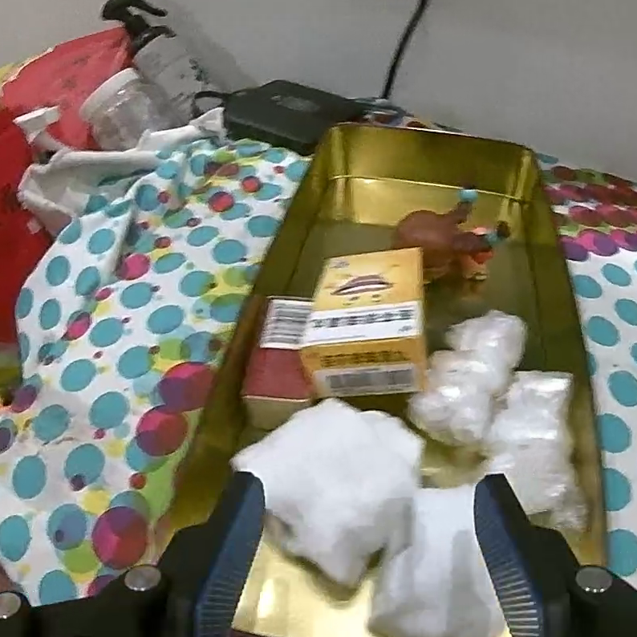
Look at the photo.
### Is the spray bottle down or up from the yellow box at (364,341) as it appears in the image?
Up.

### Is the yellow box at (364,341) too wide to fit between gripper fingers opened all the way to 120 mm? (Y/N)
N.

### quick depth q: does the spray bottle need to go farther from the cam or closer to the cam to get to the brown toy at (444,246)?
Closer.

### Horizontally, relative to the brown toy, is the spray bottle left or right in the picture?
Left.

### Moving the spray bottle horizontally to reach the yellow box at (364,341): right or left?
Right.

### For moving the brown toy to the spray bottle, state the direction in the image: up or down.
Up.

